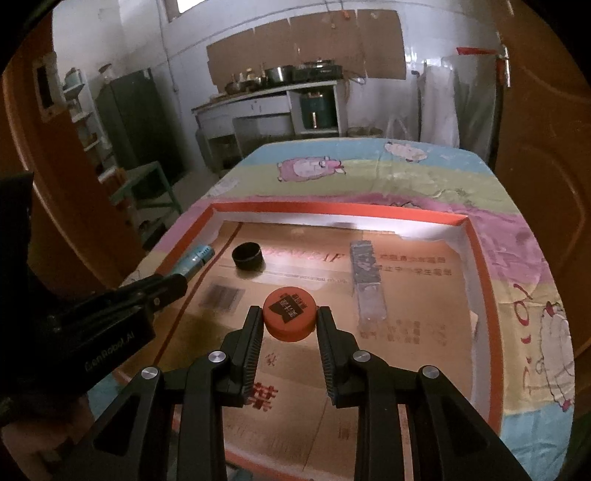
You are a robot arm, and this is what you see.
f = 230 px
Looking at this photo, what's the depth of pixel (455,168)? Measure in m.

Looks like 0.326 metres.

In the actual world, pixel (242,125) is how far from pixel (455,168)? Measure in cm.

About 176.1 centimetres, straight-line.

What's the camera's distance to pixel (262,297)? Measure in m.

Roughly 0.193 metres.

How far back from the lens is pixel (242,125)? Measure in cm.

Looks like 170.4 centimetres.

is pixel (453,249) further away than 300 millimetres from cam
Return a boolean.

False

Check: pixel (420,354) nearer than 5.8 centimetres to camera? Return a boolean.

False

